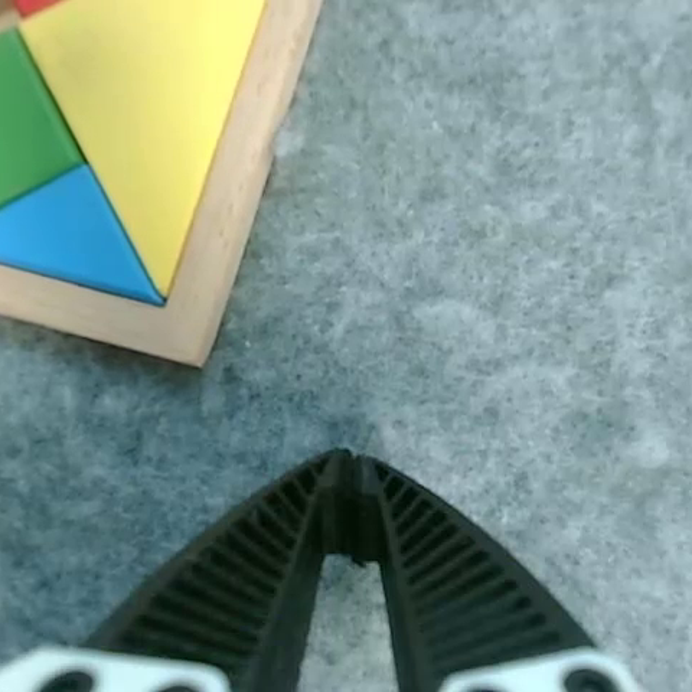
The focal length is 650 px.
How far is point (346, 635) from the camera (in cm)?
12.7
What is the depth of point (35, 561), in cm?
12.6
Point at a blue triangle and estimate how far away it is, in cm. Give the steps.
Location: (54, 238)
Opposite edges: (51, 276), (81, 166)
Span in the image = √((81 − 51)² + (276 − 166)²) = 114 px
Real span ≈ 2.3 cm
Depth = focal length × real span / span in the image = 650 × 2.3 / 114 = 13.1 cm
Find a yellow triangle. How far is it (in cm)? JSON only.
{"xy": [149, 101], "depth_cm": 13.2}
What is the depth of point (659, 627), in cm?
12.6
